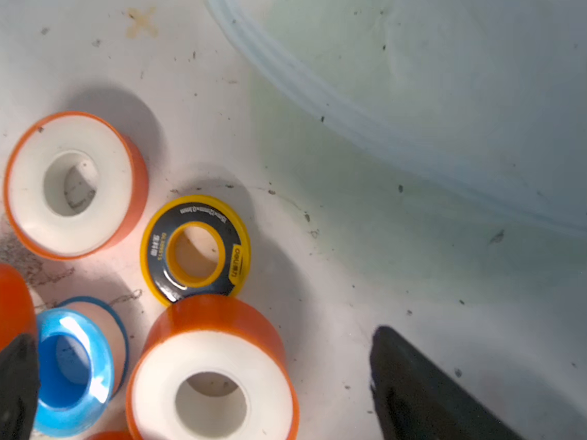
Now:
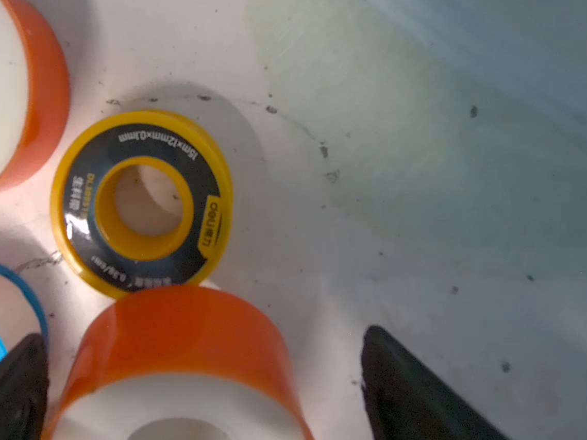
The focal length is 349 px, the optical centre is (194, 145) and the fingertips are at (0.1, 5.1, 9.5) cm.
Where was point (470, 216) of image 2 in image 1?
[409, 257]
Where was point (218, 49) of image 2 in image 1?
[237, 157]
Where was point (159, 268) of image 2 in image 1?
[204, 291]
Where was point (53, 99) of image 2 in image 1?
[141, 190]
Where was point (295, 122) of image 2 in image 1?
[287, 199]
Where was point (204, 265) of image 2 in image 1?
[233, 289]
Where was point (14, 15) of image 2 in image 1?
[126, 145]
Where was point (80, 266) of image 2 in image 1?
[155, 291]
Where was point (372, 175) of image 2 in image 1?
[340, 232]
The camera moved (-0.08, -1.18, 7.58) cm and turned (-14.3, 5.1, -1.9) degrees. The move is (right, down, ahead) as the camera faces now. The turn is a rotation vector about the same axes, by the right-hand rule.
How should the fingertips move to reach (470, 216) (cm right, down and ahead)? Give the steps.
In image 1: (409, 257)
Lens distortion: small
Corrected for the turn = (409, 257) rotated by (14.3, -5.1, 1.9) degrees = (357, 169)
Shift in x = 357 - 470 = -113 px
Pixels from centre = 357 - 194 = 163 px
Depth = (focal length · move right - pixels from centre · move ahead) / shift = (349 · (-0.08) - 163 · 7.58) / (-113) = (-27.92 - 1235.54) / (-113) = -1263.46 / (-113) = 11.2 cm
Right of the camera ≈ 8.9 cm
Down from the camera ≈ 2.1 cm
Offset = (right, down, depth) - fingertips = (8.9, 2.1, 11.2) - (0.1, 5.1, 9.5) = (8.8, -3.0, 1.7) cm
Between the fingers? no
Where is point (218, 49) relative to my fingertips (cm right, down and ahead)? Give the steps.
In image 1: (237, 157)
Lens distortion: small, but non-square pixels can throw off triangulation
Depth ≈ 11.7 cm
Right of the camera ≈ 0.8 cm
Down from the camera ≈ -3.0 cm
Offset = (right, down, depth) - fingertips = (0.8, -3.0, 11.7) - (0.1, 5.1, 9.5) = (0.7, -8.1, 2.2) cm
Between the fingers? no
